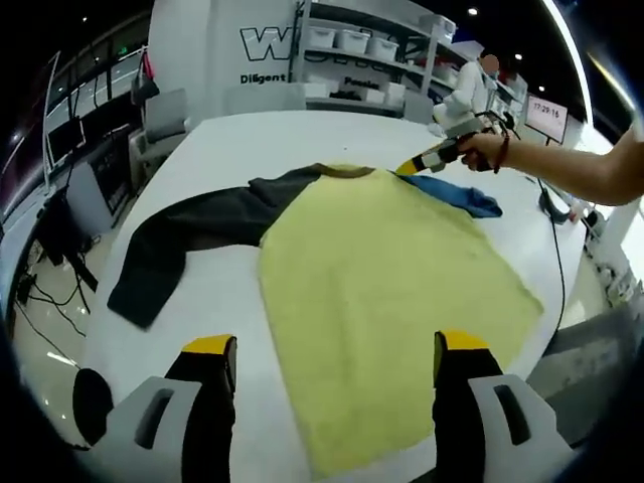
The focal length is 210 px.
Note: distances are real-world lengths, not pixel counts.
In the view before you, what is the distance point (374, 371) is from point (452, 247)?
21.6cm

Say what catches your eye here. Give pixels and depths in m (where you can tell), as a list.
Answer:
- grey chair [166,116]: 1.328 m
- cable [560,270]
- white table [252,136]: 0.548 m

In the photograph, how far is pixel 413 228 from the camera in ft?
0.961

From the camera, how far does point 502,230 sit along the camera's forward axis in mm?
336

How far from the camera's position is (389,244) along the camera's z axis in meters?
0.266

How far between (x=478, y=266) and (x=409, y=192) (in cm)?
18.3

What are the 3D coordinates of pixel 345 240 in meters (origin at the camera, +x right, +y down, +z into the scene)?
(0.023, -0.001, 0.261)

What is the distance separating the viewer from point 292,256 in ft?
0.776

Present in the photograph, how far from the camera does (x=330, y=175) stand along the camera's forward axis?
375 mm

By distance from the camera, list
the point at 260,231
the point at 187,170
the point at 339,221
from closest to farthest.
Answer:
the point at 260,231 → the point at 339,221 → the point at 187,170

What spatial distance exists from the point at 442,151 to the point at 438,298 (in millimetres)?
234

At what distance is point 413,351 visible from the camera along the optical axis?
0.167m

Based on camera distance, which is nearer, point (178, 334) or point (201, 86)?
point (178, 334)

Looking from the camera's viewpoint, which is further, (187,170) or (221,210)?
(187,170)

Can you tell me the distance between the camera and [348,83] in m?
2.200

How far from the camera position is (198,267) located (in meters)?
0.212

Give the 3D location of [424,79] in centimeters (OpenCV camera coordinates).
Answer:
(115.3, -190.9, 178.5)

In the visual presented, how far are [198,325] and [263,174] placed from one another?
0.960 ft
